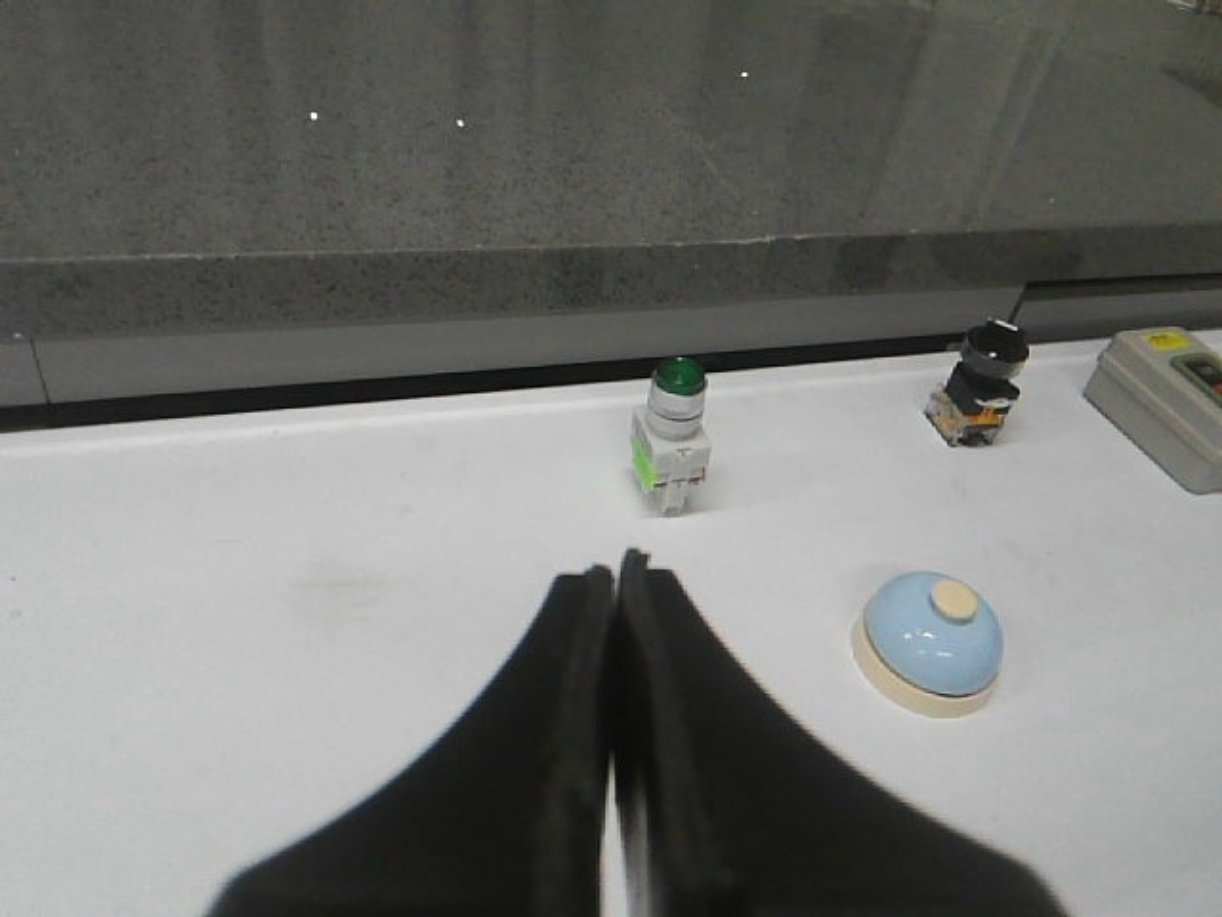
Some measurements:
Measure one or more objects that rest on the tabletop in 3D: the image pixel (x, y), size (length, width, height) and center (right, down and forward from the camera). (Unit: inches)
- light blue dome button: [928, 640], [2.2, 1.7, 1.7], [5.3, 3.2, 16.1] in

